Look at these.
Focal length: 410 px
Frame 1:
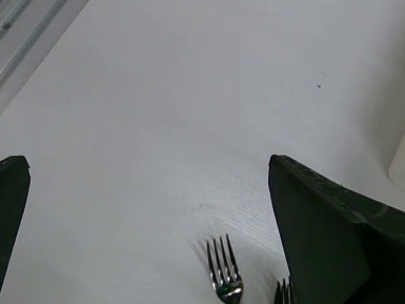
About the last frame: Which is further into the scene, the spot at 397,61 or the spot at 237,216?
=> The spot at 397,61.
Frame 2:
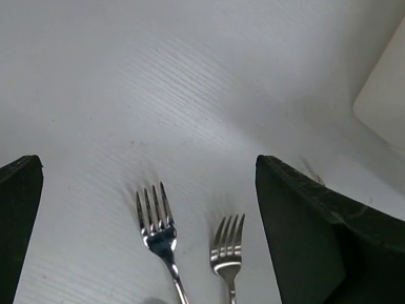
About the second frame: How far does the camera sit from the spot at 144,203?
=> 12.3 inches.
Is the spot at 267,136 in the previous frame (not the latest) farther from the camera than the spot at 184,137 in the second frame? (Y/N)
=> Y.
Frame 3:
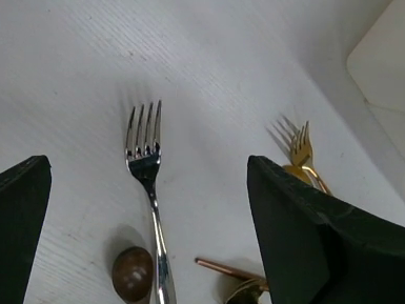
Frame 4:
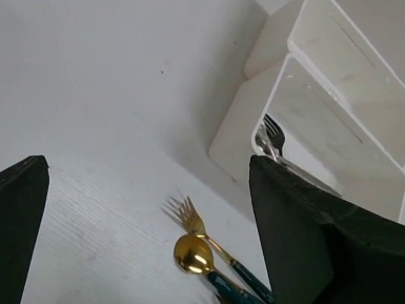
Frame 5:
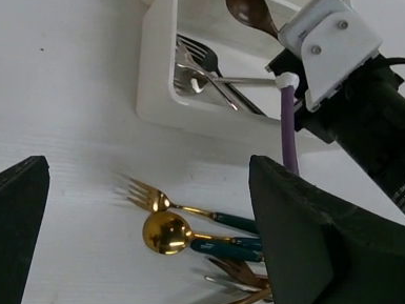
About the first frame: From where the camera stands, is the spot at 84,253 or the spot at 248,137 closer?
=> The spot at 84,253.
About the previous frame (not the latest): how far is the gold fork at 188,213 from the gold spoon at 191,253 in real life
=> 1.7 inches.
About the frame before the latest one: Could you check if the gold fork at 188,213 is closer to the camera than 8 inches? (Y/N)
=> N.
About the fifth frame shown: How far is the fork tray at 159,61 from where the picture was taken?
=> 14.3 inches.
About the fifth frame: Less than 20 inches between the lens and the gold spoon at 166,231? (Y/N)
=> Y.
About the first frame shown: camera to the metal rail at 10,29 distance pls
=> 15.4 inches.
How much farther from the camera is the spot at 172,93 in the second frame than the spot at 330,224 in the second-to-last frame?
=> 8.8 inches.
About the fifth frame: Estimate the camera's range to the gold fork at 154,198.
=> 16.0 inches.
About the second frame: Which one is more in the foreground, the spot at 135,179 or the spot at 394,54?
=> The spot at 135,179.
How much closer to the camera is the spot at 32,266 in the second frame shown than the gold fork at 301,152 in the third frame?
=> 3.0 inches.
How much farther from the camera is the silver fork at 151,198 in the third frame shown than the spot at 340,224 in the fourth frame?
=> 8.4 inches.
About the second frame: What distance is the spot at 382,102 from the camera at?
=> 13.1 inches.
